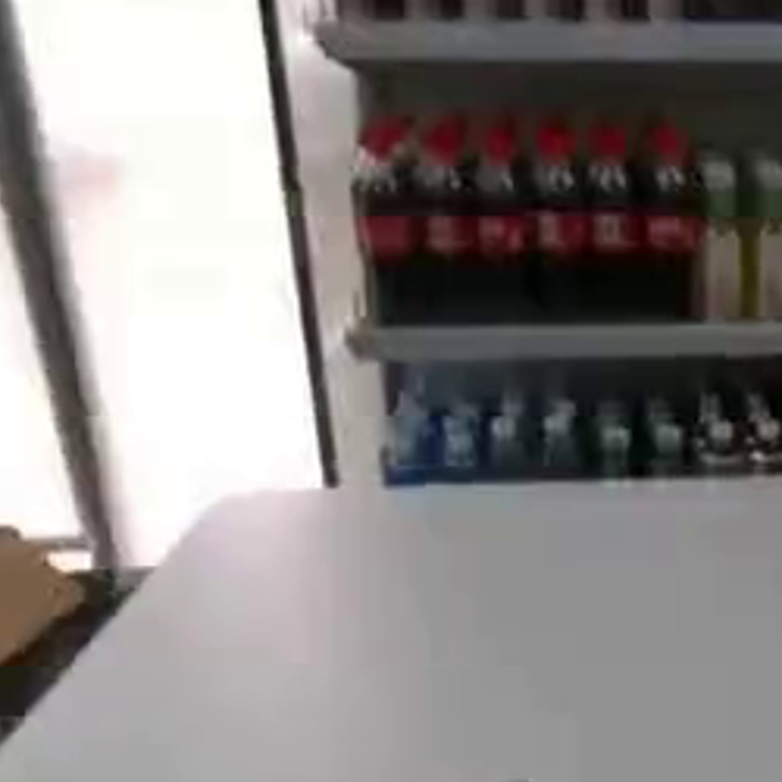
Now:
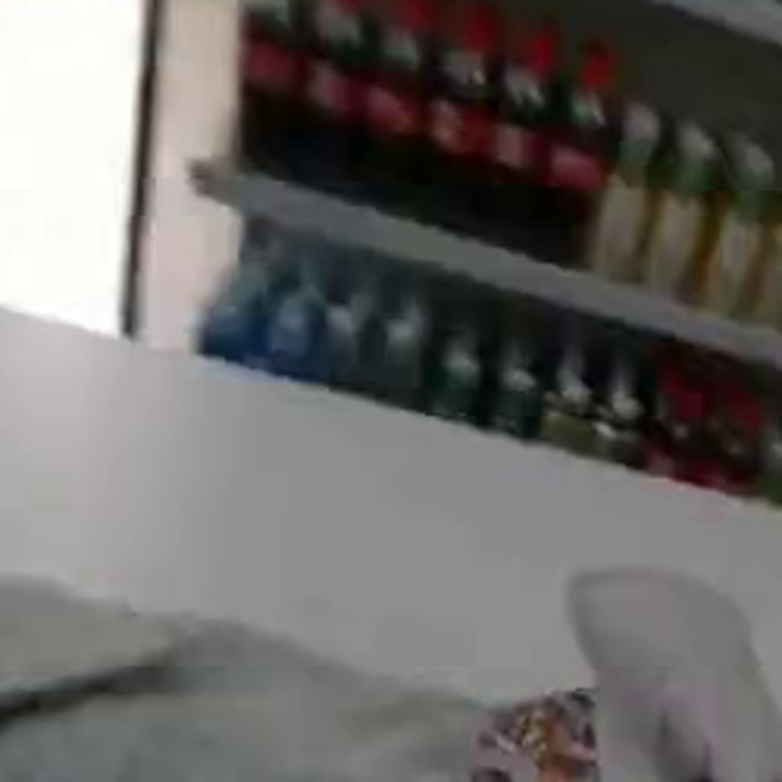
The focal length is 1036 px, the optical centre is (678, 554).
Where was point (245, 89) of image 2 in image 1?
[373, 254]
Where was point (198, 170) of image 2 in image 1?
[352, 335]
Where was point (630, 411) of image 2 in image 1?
[773, 432]
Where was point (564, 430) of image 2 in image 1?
[720, 468]
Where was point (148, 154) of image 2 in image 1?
[317, 337]
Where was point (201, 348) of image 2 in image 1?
[386, 482]
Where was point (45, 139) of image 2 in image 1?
[194, 352]
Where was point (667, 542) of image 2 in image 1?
out of view
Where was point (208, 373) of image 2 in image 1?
[509, 493]
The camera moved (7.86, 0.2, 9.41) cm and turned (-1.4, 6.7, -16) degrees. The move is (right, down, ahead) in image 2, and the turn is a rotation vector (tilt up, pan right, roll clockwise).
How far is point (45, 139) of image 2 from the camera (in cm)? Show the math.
In image 1: (194, 352)
Lens distortion: too large to triangulate
Estimated depth ≈ 168.9 cm
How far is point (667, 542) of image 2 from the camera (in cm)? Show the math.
In image 1: out of view, so can't triangulate
Estimated depth ≈ 51.2 cm
